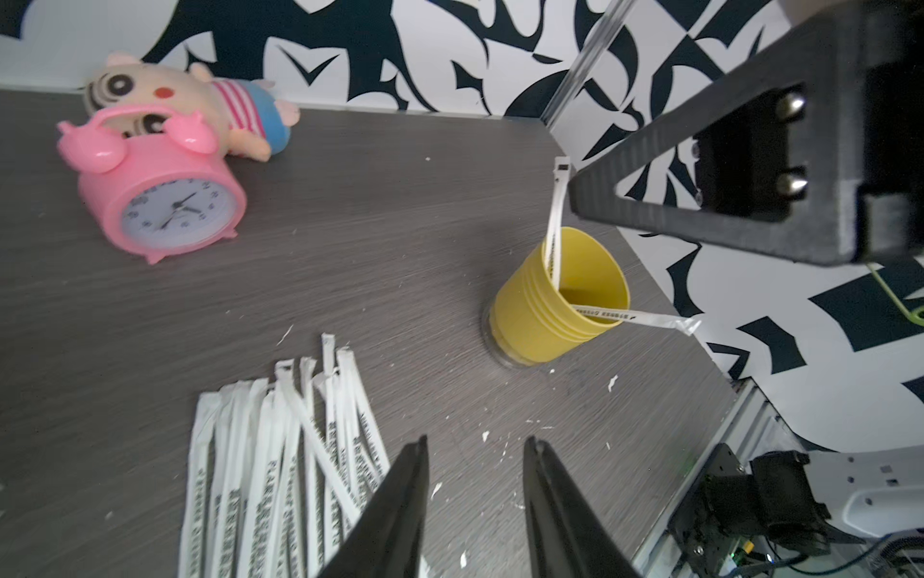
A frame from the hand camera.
> If the camera rolled a half turn around its lens axis, which side of the image would the striped pig plush be on, left or right?
right
> If someone accidentally deleted half the image and the pink alarm clock vanished, which half went, left or right?
left
> To set a sponge in the opposite half of the image from the pink alarm clock, should the robot put it in the left or right half?
right
> The striped pig plush gets reached by a sideways scan starting at the image centre if the scan goes which way, left or right?
left
> Sorting the yellow cup and the striped pig plush by pixel row counted from the top, smallest first, which ends up first in the list: the yellow cup or the striped pig plush?
the striped pig plush
